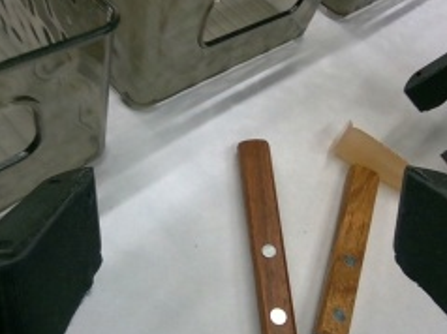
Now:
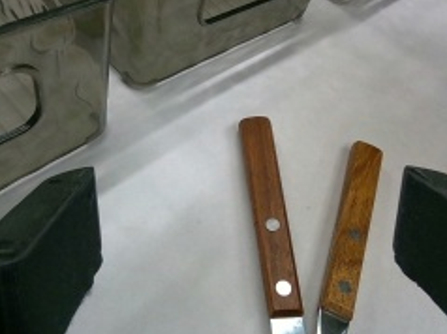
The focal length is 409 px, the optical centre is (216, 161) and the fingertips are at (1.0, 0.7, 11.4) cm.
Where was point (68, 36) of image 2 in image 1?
[70, 65]
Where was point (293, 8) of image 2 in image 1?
[295, 27]
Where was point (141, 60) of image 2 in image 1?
[142, 81]
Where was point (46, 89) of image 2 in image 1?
[46, 117]
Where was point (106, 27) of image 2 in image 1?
[106, 57]
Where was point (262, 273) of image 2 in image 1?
[257, 300]
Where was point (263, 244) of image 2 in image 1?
[259, 271]
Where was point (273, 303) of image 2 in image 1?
[267, 331]
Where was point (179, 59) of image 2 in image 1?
[179, 79]
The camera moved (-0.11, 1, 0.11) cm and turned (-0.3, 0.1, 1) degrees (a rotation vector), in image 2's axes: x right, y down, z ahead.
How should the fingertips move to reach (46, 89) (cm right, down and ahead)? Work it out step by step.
In image 1: (46, 117)
Lens distortion: small
With the camera's turn undone = (46, 117) rotated by (0.3, -0.1, -1) degrees = (44, 118)
Parallax in y = 118 - 89 = 29 px
Pixels from centre = 118 - 161 = -43 px
Depth = (focal length × move down - pixels from centre × move ahead) / parallax = (409 × 1 - (-43) × 0.11) / 29 = (409 - (-4.73)) / 29 = 413.73 / 29 = 14.3 cm
Right of the camera = (x - centre x) × depth / focal length = (46 - 216) × 14.3 / 409 = -5.9 cm
Down from the camera = (y - centre y) × depth / focal length = (89 - 161) × 14.3 / 409 = -2.5 cm
Offset = (right, down, depth) - fingertips = (-5.9, -2.5, 14.3) - (1.0, 0.7, 11.4) = (-6.9, -3.2, 2.9) cm
Would closing now pinch that exact spot? no
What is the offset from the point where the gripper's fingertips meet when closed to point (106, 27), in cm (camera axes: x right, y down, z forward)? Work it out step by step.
In image 1: (106, 57)
Lens distortion: small
With the camera's turn undone = (106, 57) rotated by (0.3, -0.1, -1) degrees = (103, 57)
Parallax in y = 57 - 27 = 30 px
Pixels from centre = 57 - 161 = -104 px
Depth = (focal length × move down - pixels from centre × move ahead) / parallax = (409 × 1 - (-104) × 0.11) / 30 = (409 - (-11.44)) / 30 = 420.44 / 30 = 14.0 cm
Right of the camera = (x - centre x) × depth / focal length = (106 - 216) × 14.0 / 409 = -3.8 cm
Down from the camera = (y - centre y) × depth / focal length = (27 - 161) × 14.0 / 409 = -4.6 cm
Offset = (right, down, depth) - fingertips = (-3.8, -4.6, 14.0) - (1.0, 0.7, 11.4) = (-4.8, -5.3, 2.6) cm
Would closing now pinch that exact spot? no
